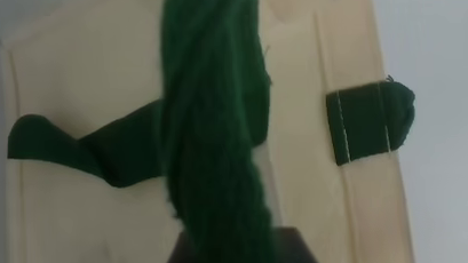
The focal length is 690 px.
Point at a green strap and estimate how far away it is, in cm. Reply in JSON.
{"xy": [372, 114], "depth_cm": 46.2}
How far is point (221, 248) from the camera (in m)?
0.092
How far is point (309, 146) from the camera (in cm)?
45.6
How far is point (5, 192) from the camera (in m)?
0.450
